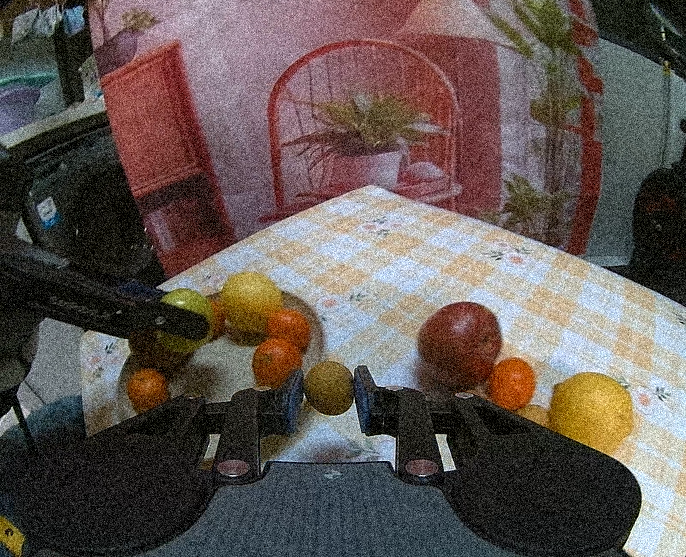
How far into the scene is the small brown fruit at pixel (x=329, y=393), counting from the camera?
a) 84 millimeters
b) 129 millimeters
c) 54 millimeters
b)
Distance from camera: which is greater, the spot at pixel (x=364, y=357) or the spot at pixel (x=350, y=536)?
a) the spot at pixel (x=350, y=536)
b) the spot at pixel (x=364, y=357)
b)
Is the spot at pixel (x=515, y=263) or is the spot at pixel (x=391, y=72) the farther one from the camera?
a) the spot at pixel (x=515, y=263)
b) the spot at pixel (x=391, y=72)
b)
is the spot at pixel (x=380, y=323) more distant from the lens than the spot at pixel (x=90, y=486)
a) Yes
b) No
a)
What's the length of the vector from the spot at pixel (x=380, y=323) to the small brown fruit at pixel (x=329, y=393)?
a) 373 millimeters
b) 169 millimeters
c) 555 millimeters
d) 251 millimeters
b)
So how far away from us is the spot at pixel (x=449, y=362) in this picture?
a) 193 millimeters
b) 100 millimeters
a)
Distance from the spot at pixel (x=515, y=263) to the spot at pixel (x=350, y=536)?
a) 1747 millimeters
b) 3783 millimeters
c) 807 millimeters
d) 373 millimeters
d)
